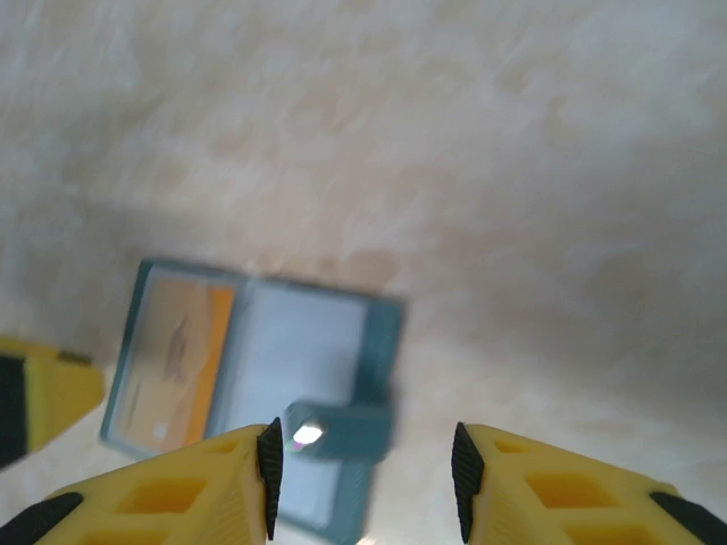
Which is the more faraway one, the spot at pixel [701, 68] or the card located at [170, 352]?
The card located at [170, 352]
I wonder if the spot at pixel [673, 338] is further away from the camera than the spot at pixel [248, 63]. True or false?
False
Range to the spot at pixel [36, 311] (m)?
Approx. 0.292 metres
